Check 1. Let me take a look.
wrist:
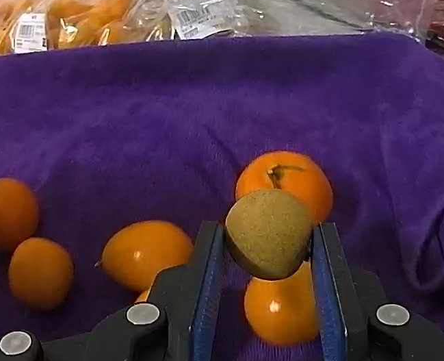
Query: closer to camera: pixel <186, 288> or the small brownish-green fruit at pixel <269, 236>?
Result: Pixel <186, 288>
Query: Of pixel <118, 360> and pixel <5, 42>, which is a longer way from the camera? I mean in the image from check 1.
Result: Pixel <5, 42>
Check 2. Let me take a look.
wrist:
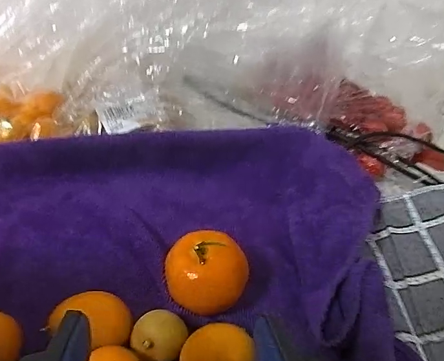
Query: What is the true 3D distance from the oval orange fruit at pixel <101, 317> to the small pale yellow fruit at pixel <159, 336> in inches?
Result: Approximately 1.1in
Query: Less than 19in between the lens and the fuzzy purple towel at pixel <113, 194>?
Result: Yes
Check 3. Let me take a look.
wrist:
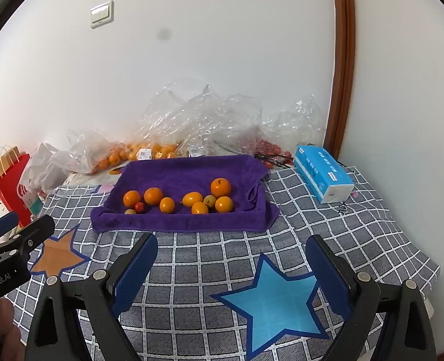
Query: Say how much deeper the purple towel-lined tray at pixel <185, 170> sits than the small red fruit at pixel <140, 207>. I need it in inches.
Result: Approximately 5.1in
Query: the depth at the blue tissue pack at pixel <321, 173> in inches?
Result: Approximately 14.5in
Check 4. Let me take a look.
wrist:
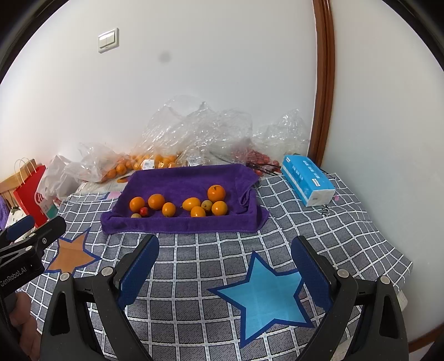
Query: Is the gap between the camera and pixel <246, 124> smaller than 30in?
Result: Yes
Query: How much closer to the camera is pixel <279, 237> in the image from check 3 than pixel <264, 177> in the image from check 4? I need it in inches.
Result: 6.9in
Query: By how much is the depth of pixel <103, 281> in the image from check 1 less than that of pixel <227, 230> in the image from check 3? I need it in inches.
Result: 5.7in
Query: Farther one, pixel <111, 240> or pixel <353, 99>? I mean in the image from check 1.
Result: Pixel <353, 99>
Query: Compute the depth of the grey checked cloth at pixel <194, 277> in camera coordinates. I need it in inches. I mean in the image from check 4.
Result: Approximately 10.1in
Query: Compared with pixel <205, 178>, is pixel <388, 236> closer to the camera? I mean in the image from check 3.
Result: Yes
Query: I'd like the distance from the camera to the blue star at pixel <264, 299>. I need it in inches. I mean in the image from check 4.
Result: Approximately 8.6in
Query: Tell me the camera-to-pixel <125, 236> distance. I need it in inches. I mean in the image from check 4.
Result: Approximately 12.7in
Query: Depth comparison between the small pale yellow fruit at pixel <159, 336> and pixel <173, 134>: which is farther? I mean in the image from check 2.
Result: Pixel <173, 134>
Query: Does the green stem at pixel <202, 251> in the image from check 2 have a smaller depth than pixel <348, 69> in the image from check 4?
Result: Yes
